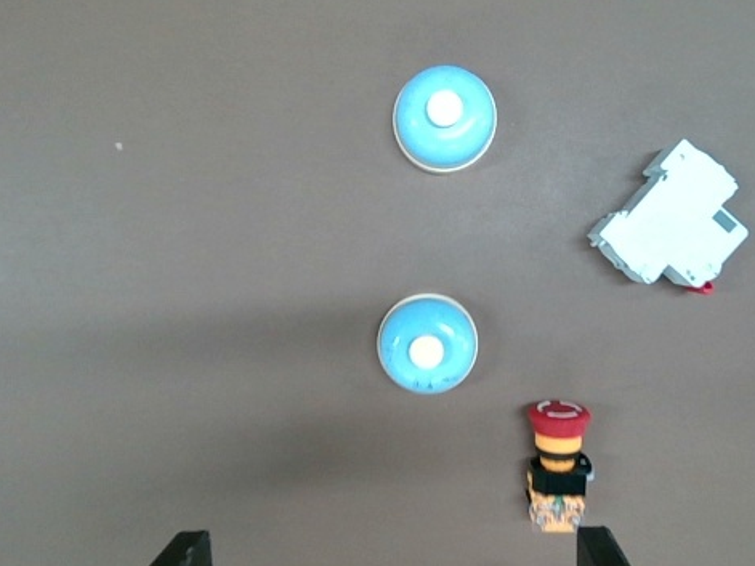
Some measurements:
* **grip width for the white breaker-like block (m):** 0.08
